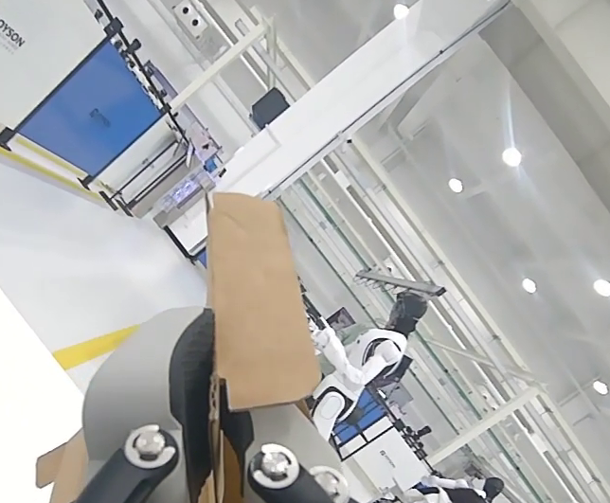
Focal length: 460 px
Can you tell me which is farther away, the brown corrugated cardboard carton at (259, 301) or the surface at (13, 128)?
the surface at (13, 128)

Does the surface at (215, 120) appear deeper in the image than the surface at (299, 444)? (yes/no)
yes

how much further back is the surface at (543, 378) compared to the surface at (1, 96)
3.33 meters

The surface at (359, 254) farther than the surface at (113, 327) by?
3.96 meters

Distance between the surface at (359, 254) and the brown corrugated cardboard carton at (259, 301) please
6.45 meters

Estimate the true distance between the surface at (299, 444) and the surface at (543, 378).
6.79 meters

